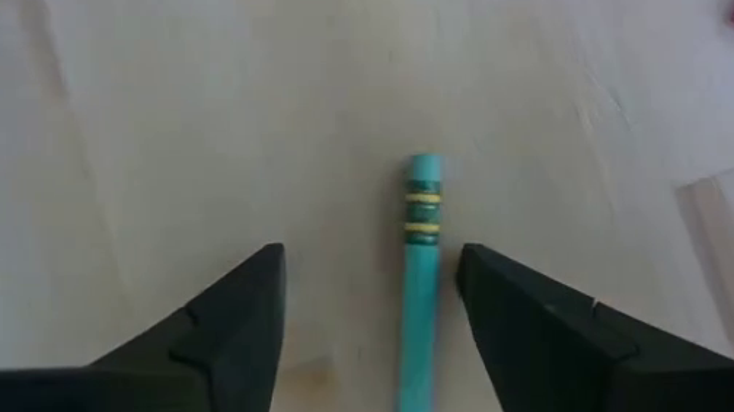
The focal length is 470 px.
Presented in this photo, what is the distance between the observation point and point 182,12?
11.0cm

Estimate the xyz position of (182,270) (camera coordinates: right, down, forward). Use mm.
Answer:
(-43, 15, 109)

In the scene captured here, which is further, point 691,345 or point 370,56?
point 370,56

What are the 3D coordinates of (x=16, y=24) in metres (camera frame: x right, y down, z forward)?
(-0.087, -0.045, 0.109)

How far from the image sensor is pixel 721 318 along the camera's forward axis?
11.1 cm

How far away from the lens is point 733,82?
11.1 centimetres

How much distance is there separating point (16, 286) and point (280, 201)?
0.067 meters

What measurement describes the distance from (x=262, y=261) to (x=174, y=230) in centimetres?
2.9

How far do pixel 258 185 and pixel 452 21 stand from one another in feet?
0.196

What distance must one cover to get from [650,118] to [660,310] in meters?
0.044

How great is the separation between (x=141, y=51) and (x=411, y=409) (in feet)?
0.341

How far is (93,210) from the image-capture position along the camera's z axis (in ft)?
0.359

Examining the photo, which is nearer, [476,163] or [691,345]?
[691,345]

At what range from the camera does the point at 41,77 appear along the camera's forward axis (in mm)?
109

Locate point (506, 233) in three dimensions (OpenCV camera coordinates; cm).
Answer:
(3.1, 0.6, 11.0)

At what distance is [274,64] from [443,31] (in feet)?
0.133

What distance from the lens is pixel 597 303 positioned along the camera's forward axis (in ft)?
0.257

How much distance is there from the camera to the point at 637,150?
0.111m

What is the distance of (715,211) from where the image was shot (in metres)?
0.111

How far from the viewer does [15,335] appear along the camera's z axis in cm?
10.9
